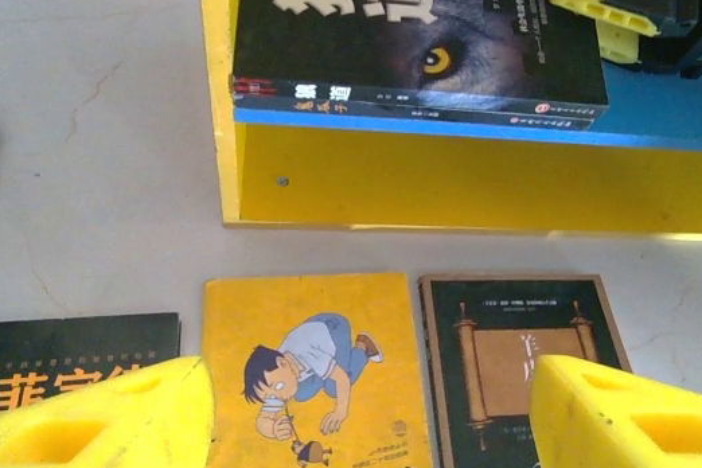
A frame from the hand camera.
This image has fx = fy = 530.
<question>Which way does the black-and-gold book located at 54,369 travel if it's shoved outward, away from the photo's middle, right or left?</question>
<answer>Left.</answer>
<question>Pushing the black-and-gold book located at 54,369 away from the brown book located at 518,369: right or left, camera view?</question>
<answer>Left.</answer>
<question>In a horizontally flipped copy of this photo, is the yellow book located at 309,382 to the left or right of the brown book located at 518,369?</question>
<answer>Right.</answer>
